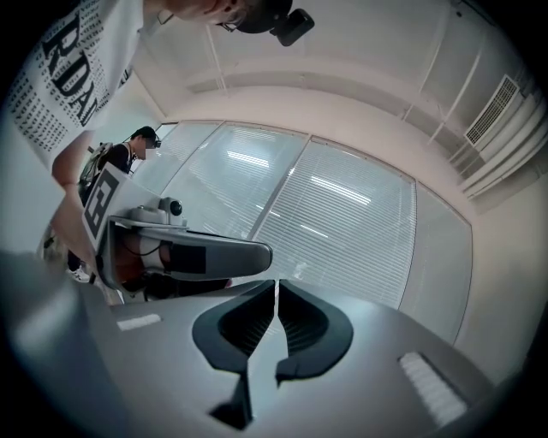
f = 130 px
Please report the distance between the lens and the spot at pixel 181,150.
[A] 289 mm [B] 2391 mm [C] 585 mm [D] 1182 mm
D
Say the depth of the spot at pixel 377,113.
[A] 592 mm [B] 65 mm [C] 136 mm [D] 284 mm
A
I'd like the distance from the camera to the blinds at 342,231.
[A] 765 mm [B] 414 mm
A
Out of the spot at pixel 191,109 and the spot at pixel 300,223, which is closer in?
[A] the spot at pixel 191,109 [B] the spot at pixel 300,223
B
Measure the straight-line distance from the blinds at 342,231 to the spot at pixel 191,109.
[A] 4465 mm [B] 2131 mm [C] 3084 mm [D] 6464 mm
B
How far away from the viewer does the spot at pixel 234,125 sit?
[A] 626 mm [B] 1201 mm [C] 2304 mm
B
